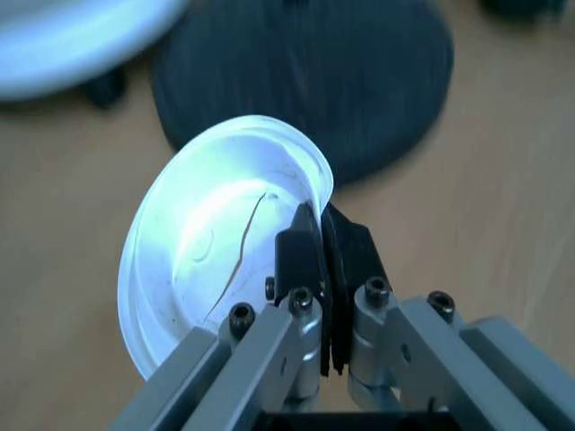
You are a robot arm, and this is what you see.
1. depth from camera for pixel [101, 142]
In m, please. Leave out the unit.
0.311
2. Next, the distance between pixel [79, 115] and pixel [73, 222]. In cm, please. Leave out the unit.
11.8
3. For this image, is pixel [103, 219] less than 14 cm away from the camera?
no
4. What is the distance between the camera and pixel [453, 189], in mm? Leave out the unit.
248
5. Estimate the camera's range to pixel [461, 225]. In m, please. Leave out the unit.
0.234
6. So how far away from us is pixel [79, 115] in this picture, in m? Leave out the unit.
0.334
